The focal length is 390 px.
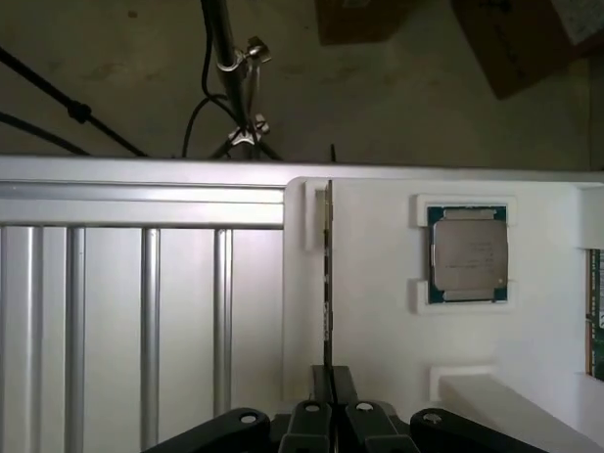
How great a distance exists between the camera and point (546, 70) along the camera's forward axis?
0.948 metres

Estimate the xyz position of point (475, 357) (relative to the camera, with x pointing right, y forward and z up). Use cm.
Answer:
(9.9, 21.7, -7.5)

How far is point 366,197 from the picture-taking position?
0.706 feet

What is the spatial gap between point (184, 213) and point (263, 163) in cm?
5.2

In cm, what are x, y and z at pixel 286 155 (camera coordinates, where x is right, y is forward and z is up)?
(-4.2, 105.4, 19.4)

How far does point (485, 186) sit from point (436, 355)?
100mm

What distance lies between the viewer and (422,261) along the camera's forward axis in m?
0.216

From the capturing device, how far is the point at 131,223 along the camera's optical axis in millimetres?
210

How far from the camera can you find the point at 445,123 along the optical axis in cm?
111.7

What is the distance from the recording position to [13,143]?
3.259 ft

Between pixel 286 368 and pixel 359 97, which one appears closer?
pixel 286 368

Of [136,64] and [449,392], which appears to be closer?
[449,392]

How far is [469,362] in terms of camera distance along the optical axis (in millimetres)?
216

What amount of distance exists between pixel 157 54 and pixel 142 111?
16.1 centimetres

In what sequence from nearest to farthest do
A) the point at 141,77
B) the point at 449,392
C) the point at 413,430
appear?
the point at 413,430
the point at 449,392
the point at 141,77

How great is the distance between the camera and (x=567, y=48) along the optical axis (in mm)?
869

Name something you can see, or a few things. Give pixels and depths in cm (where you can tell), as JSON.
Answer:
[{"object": "ribbed metal worktop", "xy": [107, 318], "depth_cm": 20.8}, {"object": "processor", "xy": [468, 252], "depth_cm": 20.6}, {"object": "ram", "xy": [327, 278]}, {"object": "white holder", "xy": [381, 338], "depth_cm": 21.2}]

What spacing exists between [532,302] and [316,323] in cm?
12.7
